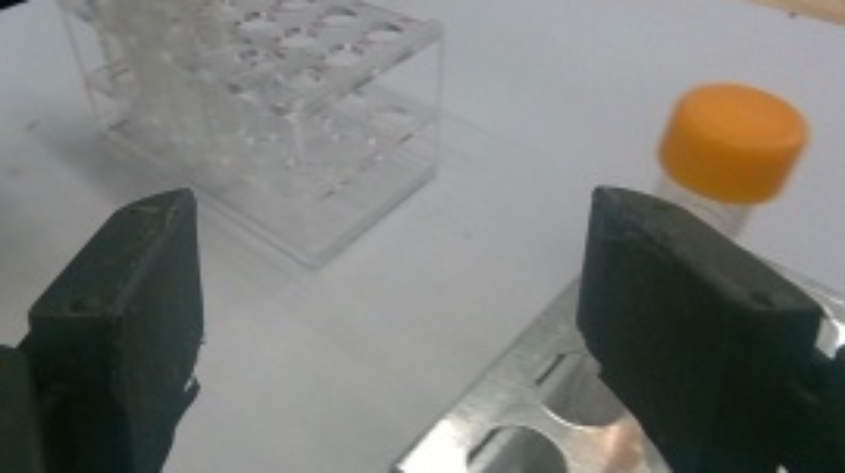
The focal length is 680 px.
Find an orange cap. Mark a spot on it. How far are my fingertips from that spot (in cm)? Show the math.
Where the fingertips would meet: pixel (397, 284), depth ≈ 11.2 cm
Orange cap: pixel (737, 133), depth ≈ 10.8 cm
Ahead = object depth − fingertip depth = 10.8 − 11.2 = -0.4 cm
Right of the fingertips ≈ 5.4 cm
Down from the fingertips ≈ -2.4 cm
Total distance = √(ahead² + right² + down²) = √((-0.4)² + 5.4² + (-2.4)²) = 5.9 cm
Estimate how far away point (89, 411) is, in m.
0.072
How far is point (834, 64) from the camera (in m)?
0.364
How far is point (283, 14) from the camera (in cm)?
27.9
